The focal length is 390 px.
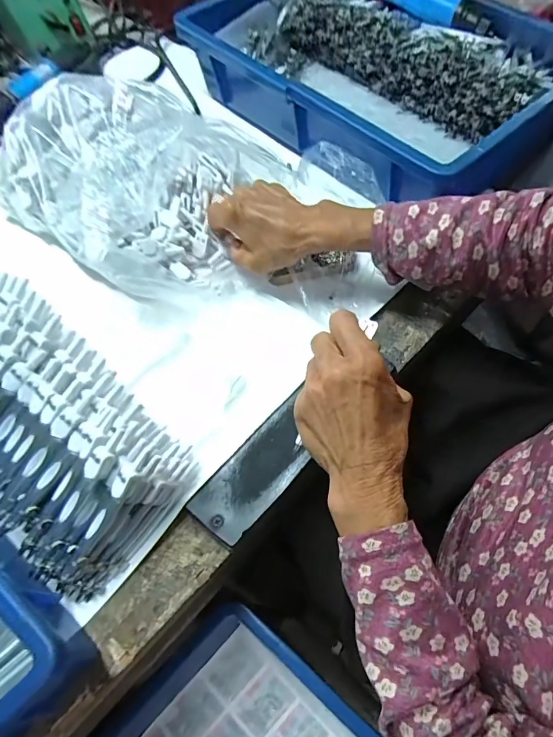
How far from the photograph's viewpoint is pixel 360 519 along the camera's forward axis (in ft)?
0.718

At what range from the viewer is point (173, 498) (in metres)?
0.315

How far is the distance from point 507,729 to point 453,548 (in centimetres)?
14.7

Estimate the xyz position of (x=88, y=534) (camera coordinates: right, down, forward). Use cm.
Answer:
(-13.4, 12.6, 28.8)

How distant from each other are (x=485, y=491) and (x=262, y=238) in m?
0.303

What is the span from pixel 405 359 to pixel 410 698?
28.2 cm

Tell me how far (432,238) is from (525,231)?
7.1 centimetres

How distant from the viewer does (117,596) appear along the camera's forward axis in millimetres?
290

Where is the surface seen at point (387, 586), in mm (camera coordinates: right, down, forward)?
(66, 131, 201)

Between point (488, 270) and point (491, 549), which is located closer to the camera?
point (491, 549)

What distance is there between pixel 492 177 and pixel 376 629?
483 mm

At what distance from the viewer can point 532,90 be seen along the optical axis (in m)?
0.478

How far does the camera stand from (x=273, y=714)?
0.340 metres

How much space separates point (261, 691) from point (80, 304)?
1.532 feet

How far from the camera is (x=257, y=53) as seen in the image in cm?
69.1

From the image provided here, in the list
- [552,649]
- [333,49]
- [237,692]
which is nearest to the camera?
[552,649]

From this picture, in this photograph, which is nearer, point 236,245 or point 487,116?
point 236,245

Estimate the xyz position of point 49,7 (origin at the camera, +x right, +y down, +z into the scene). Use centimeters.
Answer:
(-30.1, -47.8, 76.3)

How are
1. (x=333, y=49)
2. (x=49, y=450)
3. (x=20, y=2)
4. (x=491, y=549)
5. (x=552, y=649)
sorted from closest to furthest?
(x=552, y=649) → (x=491, y=549) → (x=49, y=450) → (x=333, y=49) → (x=20, y=2)

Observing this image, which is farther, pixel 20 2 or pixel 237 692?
pixel 20 2

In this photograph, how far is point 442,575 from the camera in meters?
0.287

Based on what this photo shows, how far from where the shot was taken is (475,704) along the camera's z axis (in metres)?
0.174

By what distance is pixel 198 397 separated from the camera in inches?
14.57
